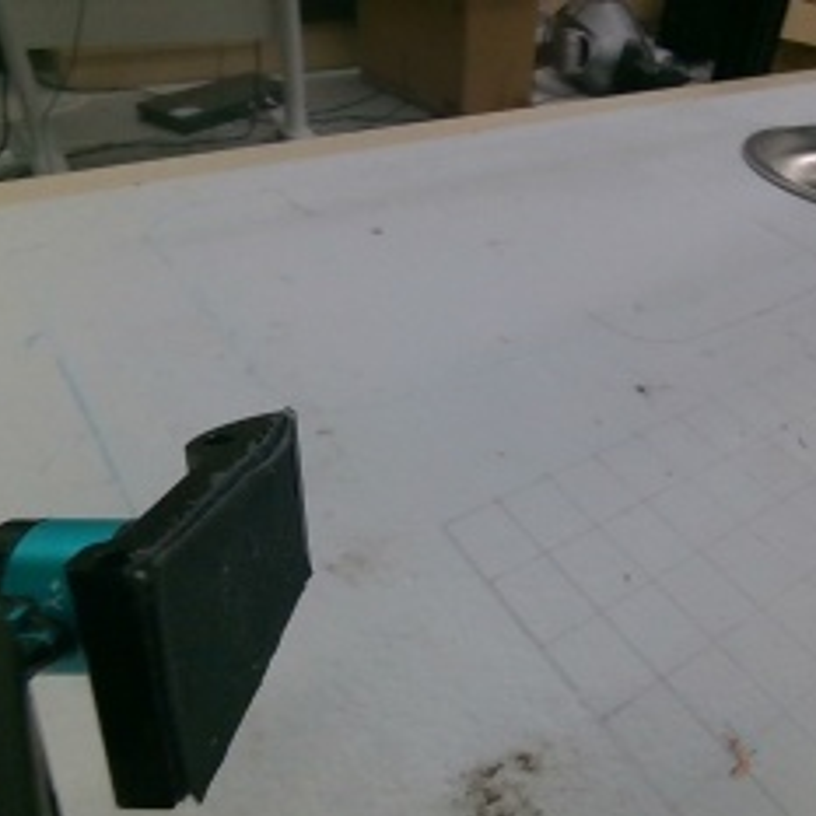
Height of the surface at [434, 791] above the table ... 0 millimeters
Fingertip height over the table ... 90 millimeters
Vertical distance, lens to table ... 167 millimeters
